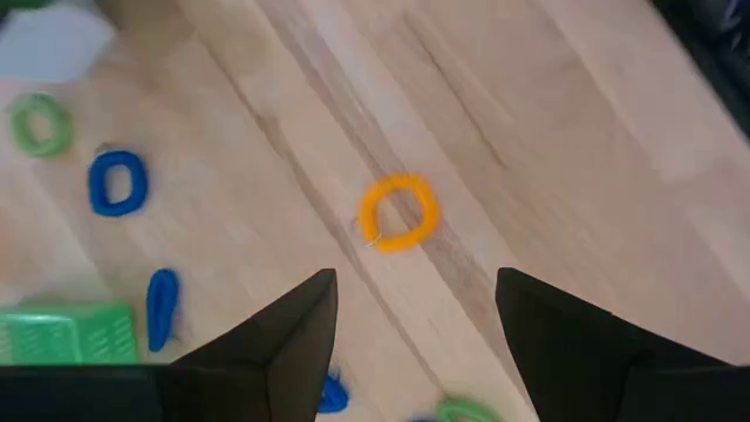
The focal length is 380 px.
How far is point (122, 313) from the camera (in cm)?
29.5
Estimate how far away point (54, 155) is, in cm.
31.5
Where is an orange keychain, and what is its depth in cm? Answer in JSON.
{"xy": [407, 182], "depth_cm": 24.8}
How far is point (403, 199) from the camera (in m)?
0.25
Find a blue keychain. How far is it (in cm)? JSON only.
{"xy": [113, 158], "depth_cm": 29.1}
